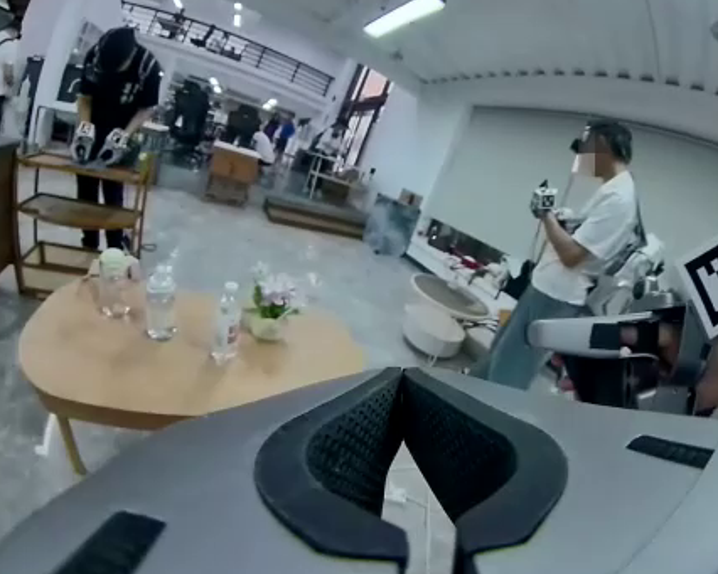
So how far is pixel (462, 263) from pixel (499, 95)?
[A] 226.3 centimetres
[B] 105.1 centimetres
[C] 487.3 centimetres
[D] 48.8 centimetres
A
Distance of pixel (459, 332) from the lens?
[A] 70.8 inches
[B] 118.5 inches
A
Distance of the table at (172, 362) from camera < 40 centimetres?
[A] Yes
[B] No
B
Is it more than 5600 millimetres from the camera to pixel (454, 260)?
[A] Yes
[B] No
B
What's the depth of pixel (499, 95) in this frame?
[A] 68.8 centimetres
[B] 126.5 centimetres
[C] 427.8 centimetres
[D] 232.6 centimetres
D
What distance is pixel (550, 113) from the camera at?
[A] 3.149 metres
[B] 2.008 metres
B
